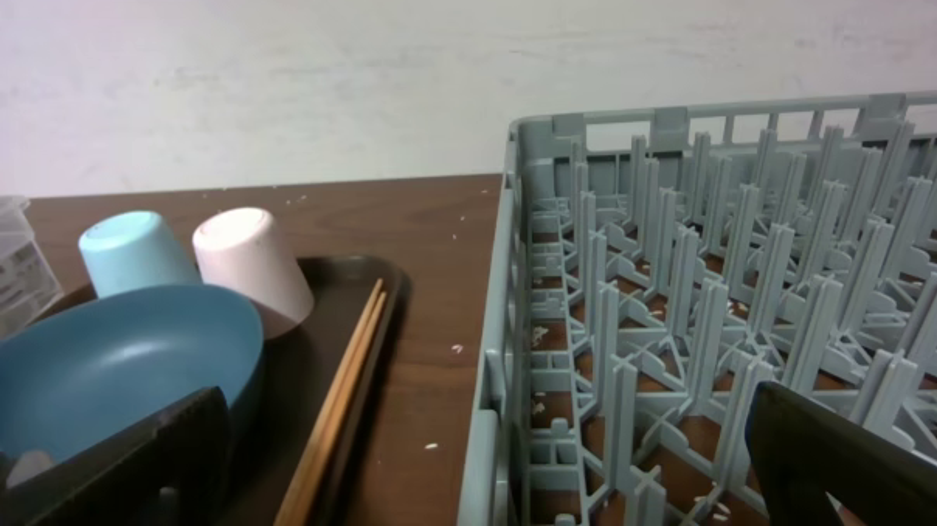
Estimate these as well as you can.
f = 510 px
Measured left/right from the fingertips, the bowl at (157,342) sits twenty-four centimetres to the left.
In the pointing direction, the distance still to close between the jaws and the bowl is twenty-three centimetres.
